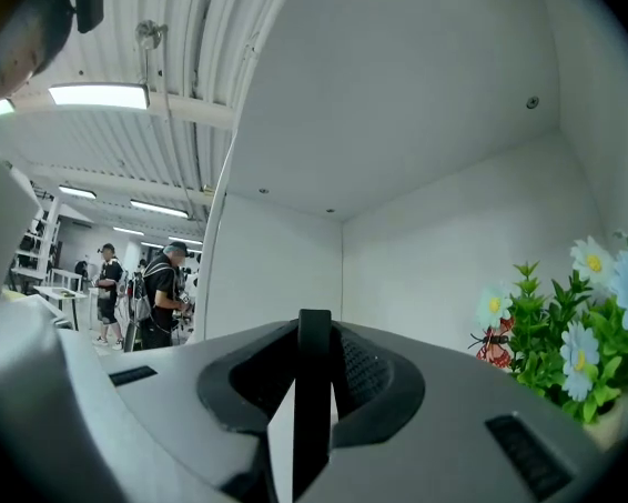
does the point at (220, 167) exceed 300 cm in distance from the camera nope
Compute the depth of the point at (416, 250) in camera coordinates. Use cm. 21 cm
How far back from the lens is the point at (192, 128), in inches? 52 in
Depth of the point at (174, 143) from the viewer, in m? 1.49 m
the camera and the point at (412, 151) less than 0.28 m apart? yep
